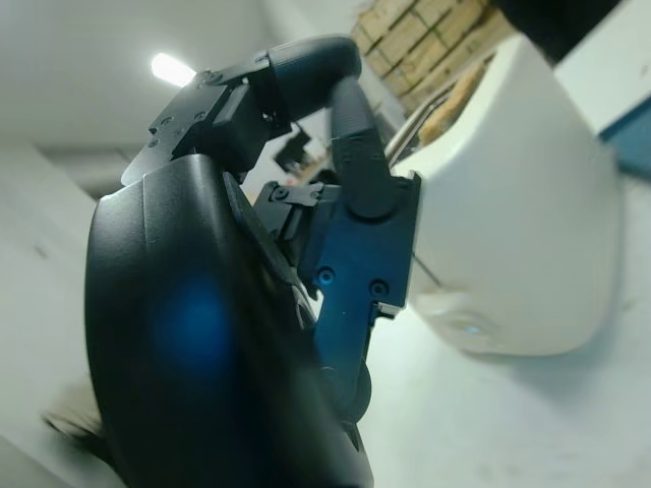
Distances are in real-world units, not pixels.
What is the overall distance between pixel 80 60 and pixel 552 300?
3.16m

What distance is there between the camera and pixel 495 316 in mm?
199

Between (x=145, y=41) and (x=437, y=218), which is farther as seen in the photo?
(x=145, y=41)

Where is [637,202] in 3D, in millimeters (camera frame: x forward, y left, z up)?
(238, -259, 27)

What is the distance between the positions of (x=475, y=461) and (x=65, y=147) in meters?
3.60

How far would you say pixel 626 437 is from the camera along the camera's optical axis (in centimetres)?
14.7

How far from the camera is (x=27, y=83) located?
2.07 m

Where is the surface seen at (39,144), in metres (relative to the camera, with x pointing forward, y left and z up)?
(2.485, 2.331, 0.764)

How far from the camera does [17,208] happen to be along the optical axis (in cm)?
206.6

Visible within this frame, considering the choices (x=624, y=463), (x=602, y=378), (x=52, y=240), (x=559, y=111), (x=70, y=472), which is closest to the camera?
(x=624, y=463)

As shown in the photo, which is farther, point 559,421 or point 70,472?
point 70,472

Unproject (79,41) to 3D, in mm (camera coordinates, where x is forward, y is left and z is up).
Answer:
(2152, 1732, 1420)

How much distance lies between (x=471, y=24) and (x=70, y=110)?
343.2cm

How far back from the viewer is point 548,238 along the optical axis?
176mm

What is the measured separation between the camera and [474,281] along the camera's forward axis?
19.2 cm

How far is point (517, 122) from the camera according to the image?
0.18m

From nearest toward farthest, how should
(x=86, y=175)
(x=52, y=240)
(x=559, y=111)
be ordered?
(x=559, y=111)
(x=52, y=240)
(x=86, y=175)

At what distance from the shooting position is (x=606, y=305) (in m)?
0.19

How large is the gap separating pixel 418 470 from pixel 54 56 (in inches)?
120.36

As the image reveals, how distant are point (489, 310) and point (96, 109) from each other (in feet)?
11.25

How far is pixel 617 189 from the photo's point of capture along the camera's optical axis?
245mm

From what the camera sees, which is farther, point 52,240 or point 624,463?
point 52,240

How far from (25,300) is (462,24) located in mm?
3782
